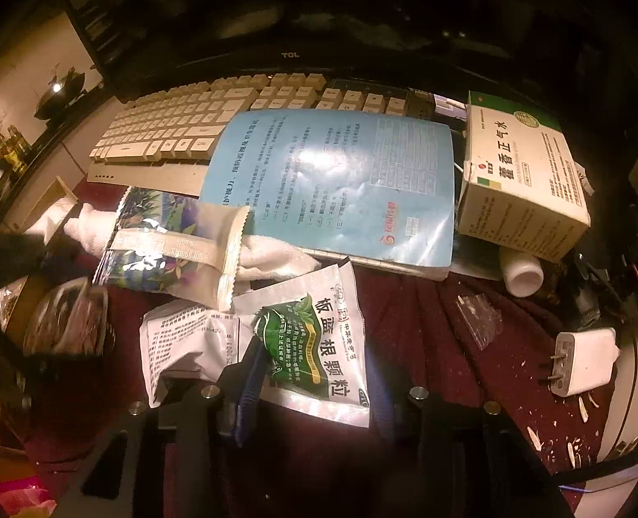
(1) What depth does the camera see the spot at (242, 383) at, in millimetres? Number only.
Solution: 77
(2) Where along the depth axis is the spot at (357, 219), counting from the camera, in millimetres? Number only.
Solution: 147
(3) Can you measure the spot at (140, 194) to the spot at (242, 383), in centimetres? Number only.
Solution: 13.8
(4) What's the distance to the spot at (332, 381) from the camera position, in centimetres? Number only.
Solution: 10.1
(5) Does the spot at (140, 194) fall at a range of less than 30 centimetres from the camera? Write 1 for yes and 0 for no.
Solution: 1
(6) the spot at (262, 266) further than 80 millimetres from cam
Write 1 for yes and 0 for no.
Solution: 1
